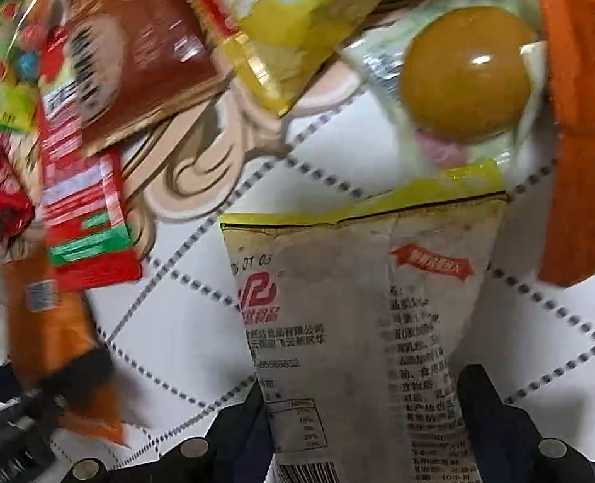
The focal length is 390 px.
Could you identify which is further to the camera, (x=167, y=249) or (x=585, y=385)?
(x=167, y=249)

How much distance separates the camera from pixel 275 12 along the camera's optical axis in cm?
9.0

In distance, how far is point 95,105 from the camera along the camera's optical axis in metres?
0.113

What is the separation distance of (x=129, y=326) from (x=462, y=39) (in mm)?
145

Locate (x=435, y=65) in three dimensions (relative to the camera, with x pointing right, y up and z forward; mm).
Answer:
(30, 41, 79)

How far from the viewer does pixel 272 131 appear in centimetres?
10.2

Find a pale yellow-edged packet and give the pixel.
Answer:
(368, 337)

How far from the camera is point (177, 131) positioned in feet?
0.369

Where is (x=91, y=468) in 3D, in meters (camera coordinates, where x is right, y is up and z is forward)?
(-0.051, -0.050, 0.071)

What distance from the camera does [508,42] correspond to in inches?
2.83

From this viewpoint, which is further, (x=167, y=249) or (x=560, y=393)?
(x=167, y=249)

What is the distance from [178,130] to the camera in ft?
0.368

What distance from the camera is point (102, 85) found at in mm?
108

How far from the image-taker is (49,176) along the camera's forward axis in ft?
0.422

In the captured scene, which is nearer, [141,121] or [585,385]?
[585,385]

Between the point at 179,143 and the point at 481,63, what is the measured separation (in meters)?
0.086

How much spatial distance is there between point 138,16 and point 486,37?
0.099 m

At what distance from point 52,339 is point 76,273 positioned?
1.62 inches
